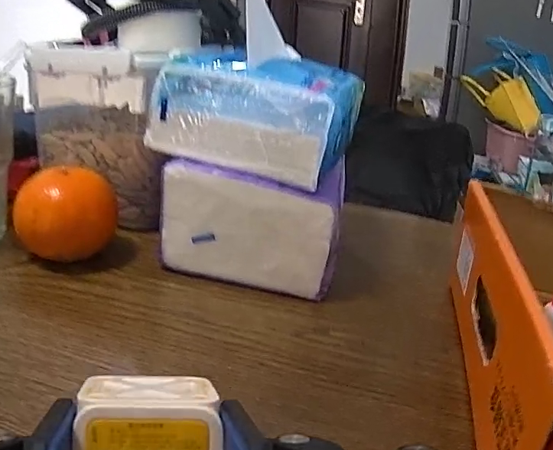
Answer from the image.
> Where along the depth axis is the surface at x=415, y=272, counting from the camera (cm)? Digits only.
38
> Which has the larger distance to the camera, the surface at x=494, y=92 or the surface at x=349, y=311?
surface at x=494, y=92
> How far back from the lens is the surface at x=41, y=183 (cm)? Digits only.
32
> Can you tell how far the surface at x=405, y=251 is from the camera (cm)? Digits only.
41
